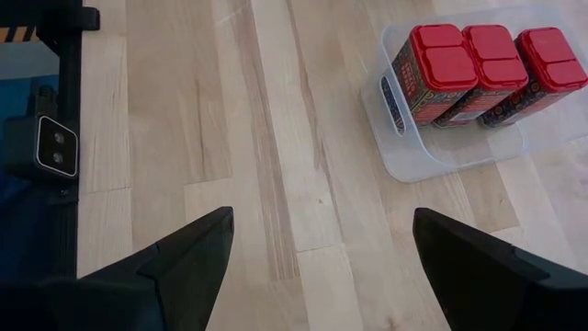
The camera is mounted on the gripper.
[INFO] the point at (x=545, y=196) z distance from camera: 31.7 cm
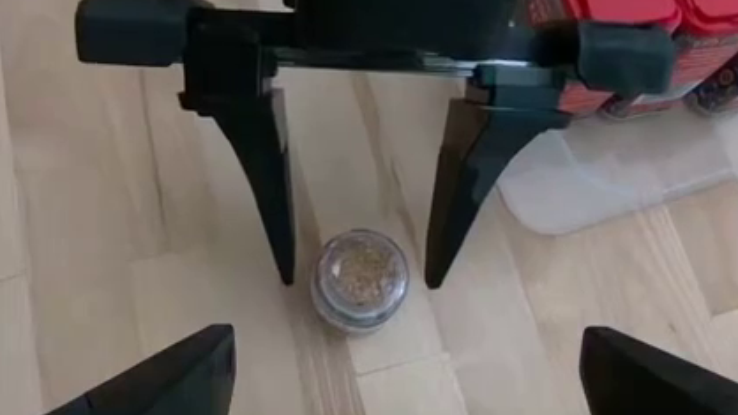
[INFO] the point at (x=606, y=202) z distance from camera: 31.4 cm
